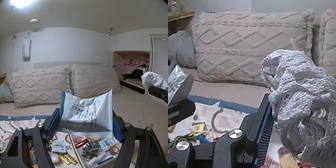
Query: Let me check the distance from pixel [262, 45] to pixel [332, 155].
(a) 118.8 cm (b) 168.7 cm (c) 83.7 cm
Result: c
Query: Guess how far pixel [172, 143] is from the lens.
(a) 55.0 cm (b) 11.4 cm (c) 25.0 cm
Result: a
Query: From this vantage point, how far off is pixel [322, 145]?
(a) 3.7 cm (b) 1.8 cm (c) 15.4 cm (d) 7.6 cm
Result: d
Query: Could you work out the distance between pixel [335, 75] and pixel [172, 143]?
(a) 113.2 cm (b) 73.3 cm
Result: b
